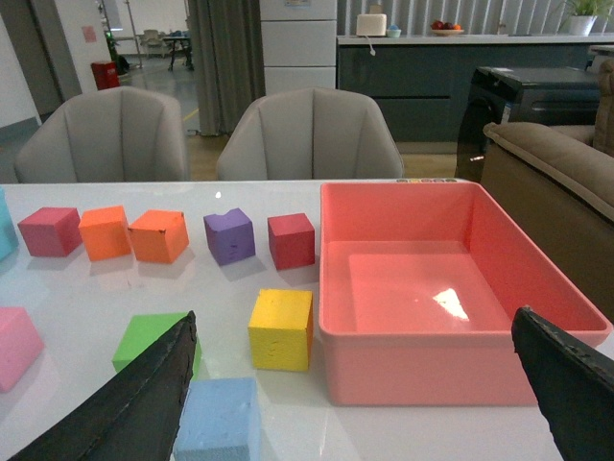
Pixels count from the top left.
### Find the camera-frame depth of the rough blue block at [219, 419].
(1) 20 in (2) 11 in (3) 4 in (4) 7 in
(2)

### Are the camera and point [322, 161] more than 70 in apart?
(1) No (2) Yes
(1)

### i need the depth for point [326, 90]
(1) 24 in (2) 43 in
(2)

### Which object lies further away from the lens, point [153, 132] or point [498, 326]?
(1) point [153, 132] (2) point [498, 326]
(1)

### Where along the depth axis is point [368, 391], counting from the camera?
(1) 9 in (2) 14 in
(2)

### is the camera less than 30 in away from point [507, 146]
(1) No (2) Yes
(1)

